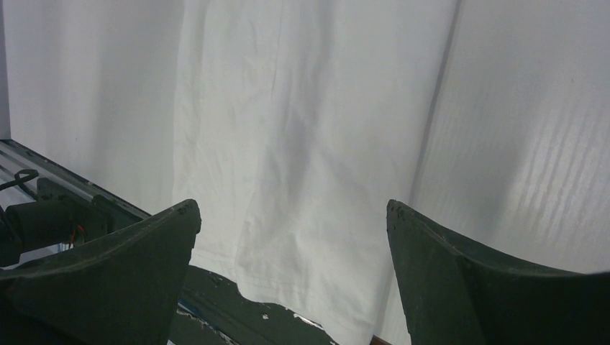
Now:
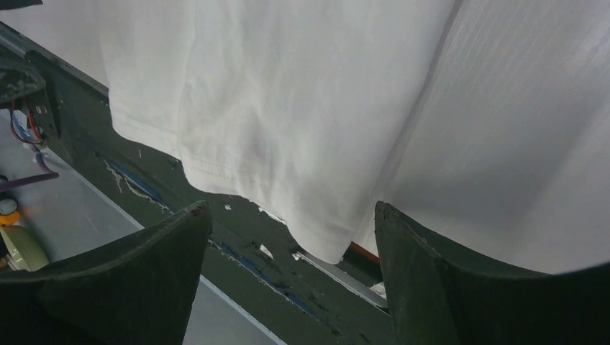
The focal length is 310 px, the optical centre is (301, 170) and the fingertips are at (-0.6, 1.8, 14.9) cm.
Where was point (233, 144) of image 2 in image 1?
[278, 263]
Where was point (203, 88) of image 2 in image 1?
[258, 224]
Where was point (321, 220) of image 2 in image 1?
[349, 317]
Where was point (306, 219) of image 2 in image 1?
[338, 317]
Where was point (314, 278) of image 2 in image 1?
out of view
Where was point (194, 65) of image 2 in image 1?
[253, 209]
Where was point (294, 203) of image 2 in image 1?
[327, 305]
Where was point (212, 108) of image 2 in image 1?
[263, 237]
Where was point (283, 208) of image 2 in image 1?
[317, 311]
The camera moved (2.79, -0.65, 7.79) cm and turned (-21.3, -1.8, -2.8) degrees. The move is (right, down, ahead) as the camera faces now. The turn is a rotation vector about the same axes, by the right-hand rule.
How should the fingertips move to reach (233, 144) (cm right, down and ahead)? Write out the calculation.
Match in image 1: (278, 263)
Lens distortion: small
Without the rotation = (278, 263) rotated by (21.3, 1.8, 2.8) degrees = (287, 144)
Parallax in x = 287 - 233 = 54 px
Pixels from centre = 287 - 301 = -14 px
Depth = (focal length × move right - pixels from centre × move ahead) / parallax = (310 × 2.79 - (-14) × 7.79) / 54 = (864.9 - (-109.06)) / 54 = 973.96 / 54 = 18.0 cm
Right of the camera = (x - centre x) × depth / focal length = (233 - 301) × 18.0 / 310 = -3.9 cm
Down from the camera = (y - centre y) × depth / focal length = (144 - 170) × 18.0 / 310 = -1.5 cm
Offset = (right, down, depth) - fingertips = (-3.9, -1.5, 18.0) - (-0.6, 1.8, 14.9) = (-3.3, -3.3, 3.1) cm
Would the fingertips close on that exact spot? no
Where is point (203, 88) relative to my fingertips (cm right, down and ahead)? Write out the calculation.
Match in image 1: (258, 224)
Lens distortion: small
Without the rotation = (258, 224) rotated by (21.3, 1.8, 2.8) degrees = (268, 105)
Parallax in x = 268 - 203 = 65 px
Pixels from centre = 268 - 301 = -33 px
Depth = (focal length × move right - pixels from centre × move ahead) / parallax = (310 × 2.79 - (-33) × 7.79) / 65 = (864.9 - (-257.07)) / 65 = 1121.97 / 65 = 17.3 cm
Right of the camera = (x - centre x) × depth / focal length = (203 - 301) × 17.3 / 310 = -5.5 cm
Down from the camera = (y - centre y) × depth / focal length = (88 - 170) × 17.3 / 310 = -4.6 cm
Offset = (right, down, depth) - fingertips = (-5.5, -4.6, 17.3) - (-0.6, 1.8, 14.9) = (-4.9, -6.4, 2.4) cm
Would the fingertips close on that exact spot? no
